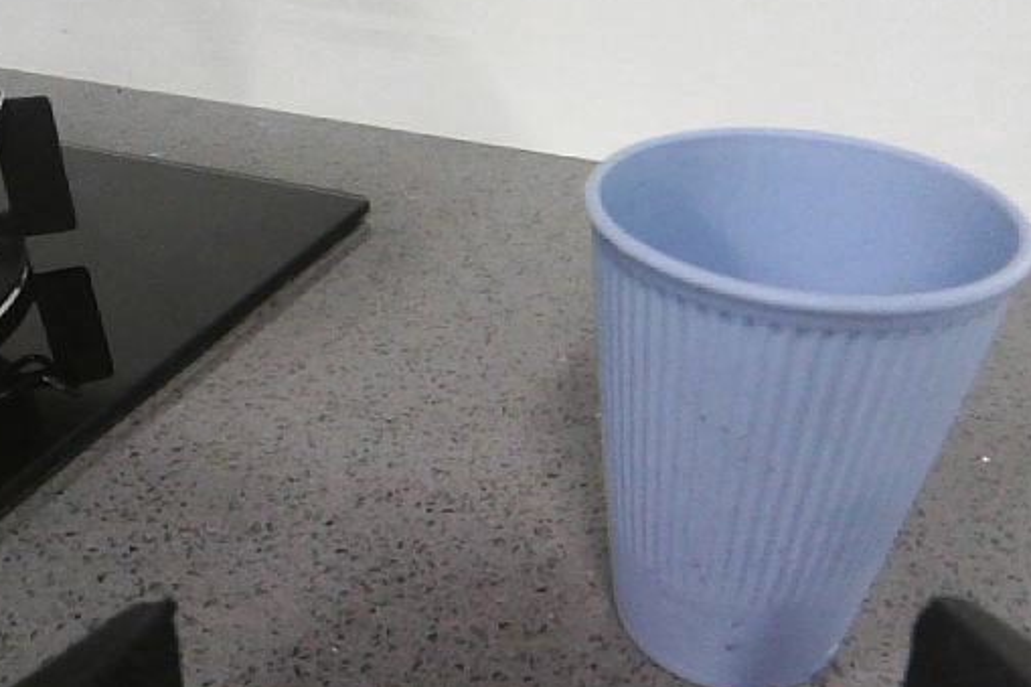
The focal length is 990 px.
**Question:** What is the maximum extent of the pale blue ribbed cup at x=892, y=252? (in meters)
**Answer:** 0.112 meters

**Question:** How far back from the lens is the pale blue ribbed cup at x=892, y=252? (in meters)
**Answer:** 0.210 meters

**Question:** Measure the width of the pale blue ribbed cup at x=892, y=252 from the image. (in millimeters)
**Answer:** 67 millimeters

